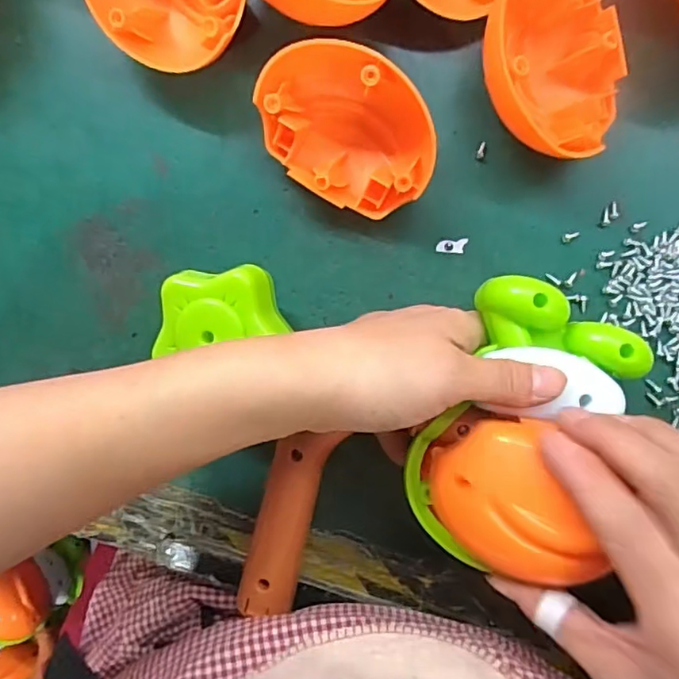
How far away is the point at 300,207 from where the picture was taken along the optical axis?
12.29 inches

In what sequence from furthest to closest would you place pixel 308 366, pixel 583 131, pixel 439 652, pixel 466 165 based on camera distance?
pixel 466 165, pixel 583 131, pixel 439 652, pixel 308 366

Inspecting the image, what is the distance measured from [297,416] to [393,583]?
155mm

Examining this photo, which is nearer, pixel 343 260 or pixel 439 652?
pixel 439 652

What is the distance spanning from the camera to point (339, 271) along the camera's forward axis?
313mm

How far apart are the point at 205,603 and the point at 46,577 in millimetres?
437

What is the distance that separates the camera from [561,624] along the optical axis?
0.752 ft

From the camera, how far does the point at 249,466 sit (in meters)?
0.320

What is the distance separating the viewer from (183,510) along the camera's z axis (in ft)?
1.059

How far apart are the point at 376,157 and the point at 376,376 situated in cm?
14.3

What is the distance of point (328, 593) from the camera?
315mm

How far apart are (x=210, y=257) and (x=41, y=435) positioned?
0.479 feet

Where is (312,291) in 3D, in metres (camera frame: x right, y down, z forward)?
(-0.015, -0.027, 0.315)

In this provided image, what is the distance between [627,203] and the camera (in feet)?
0.983

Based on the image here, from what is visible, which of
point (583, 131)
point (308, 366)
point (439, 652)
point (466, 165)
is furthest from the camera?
point (466, 165)

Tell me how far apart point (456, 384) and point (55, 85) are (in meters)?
0.274

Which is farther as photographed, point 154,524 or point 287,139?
point 154,524

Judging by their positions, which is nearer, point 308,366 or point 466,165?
point 308,366

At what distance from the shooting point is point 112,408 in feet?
0.670

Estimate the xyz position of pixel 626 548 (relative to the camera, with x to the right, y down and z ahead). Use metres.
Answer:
(0.099, 0.072, 0.196)

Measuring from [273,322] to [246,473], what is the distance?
0.099 m

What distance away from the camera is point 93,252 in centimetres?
32.0

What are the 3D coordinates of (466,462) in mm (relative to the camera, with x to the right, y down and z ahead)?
(52, 50, 233)
